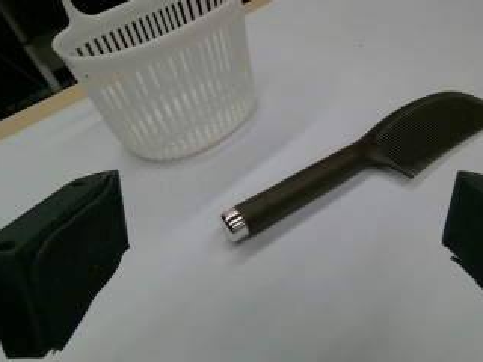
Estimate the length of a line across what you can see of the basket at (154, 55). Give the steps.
Actual size ≈ 12.3 cm
Opposite edges: (77, 79), (251, 79)
Size in the image = 251 - 77 = 174 px
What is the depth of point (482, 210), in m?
0.074
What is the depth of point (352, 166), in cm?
21.2
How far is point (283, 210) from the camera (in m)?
0.195
